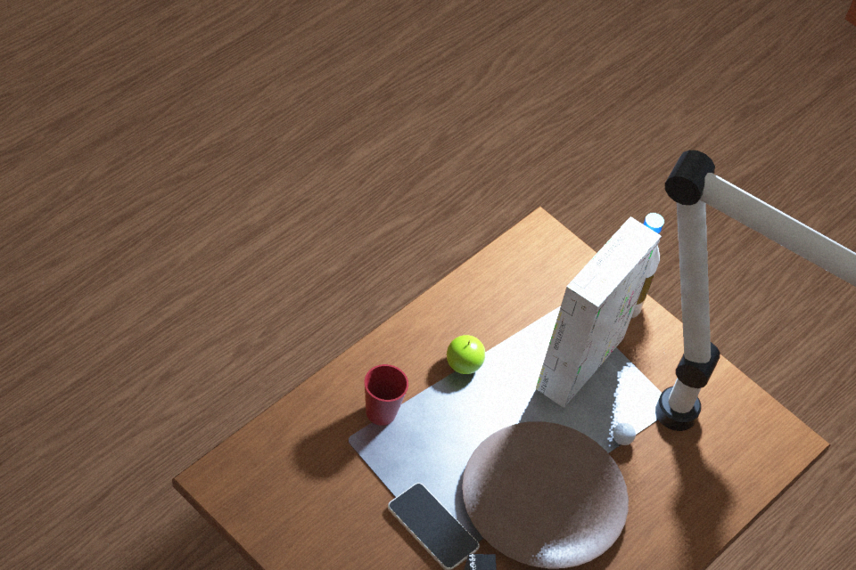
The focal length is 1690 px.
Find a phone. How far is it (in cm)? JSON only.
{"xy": [433, 526], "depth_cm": 258.4}
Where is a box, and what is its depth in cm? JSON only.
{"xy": [596, 311], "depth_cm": 253.8}
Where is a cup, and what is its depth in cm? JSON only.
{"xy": [384, 393], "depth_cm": 270.3}
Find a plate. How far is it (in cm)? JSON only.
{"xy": [545, 494], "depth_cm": 264.6}
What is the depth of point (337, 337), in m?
3.523
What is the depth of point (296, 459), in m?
2.639
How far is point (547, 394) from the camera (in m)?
2.756
